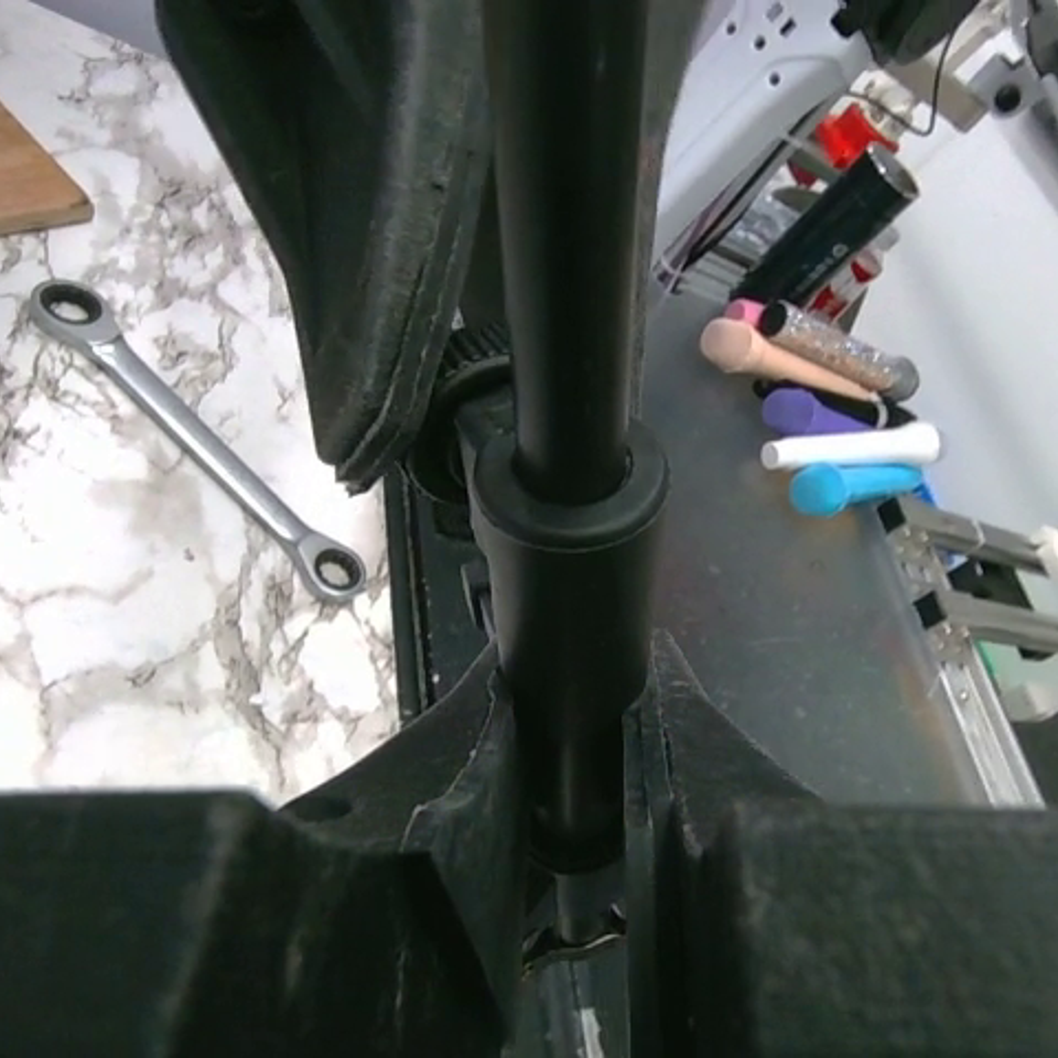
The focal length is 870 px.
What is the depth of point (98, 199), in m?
0.52
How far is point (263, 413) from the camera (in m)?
0.51
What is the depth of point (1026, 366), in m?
2.21
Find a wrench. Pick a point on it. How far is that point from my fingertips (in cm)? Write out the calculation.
Where the fingertips would meet: pixel (590, 648), depth ~ 14.9 cm
Wrench: pixel (71, 314), depth ~ 46.4 cm
Forward = object depth - fingertip depth = 46.4 - 14.9 = 31.5 cm
Right of the fingertips ~ -29.5 cm
Down from the fingertips ~ -14.1 cm
Straight-line distance = sqrt(forward**2 + right**2 + down**2) = sqrt(31.5**2 + (-29.5)**2 + (-14.1)**2) = 45.4 cm
